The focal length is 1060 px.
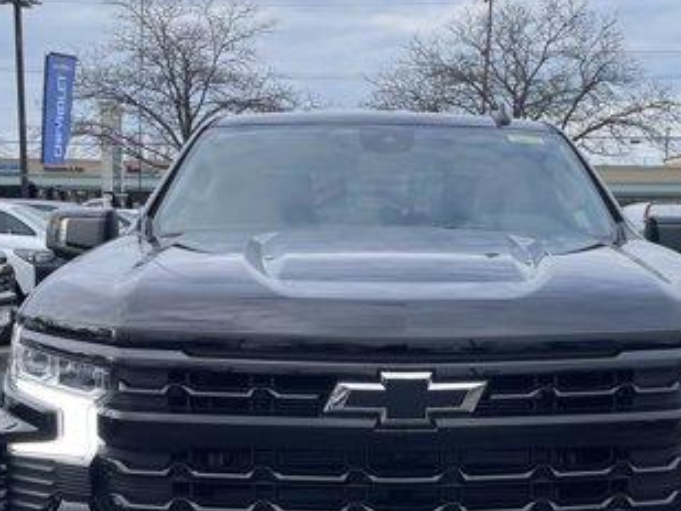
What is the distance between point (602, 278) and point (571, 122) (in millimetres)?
38232

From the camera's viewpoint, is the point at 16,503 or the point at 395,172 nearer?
the point at 16,503

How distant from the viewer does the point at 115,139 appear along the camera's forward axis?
127 ft

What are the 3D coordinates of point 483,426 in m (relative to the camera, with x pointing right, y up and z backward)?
(0.31, -0.37, -2.30)

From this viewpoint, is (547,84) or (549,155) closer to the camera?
(549,155)

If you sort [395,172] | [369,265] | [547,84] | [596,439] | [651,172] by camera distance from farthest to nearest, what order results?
[651,172] → [547,84] → [395,172] → [369,265] → [596,439]

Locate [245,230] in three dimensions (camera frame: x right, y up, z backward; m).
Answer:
(-0.31, 0.08, -3.57)

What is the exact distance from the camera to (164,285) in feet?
8.43

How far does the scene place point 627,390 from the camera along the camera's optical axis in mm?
2356

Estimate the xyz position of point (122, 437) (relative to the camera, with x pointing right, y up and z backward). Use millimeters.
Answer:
(-483, -406, -2391)

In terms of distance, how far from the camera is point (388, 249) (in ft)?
9.95

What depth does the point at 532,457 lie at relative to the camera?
233 cm

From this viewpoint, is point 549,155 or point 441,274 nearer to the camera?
point 441,274

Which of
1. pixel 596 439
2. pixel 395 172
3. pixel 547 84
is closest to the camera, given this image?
pixel 596 439

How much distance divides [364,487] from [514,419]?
0.36m

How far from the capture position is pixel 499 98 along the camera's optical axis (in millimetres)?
38904

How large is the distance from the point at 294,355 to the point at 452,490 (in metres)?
0.46

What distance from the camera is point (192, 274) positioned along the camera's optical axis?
266cm

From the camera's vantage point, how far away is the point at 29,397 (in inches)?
101

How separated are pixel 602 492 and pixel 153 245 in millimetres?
1599

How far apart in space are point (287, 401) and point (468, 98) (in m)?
37.7

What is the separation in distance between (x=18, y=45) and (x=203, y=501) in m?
36.2

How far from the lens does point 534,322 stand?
2.36 m
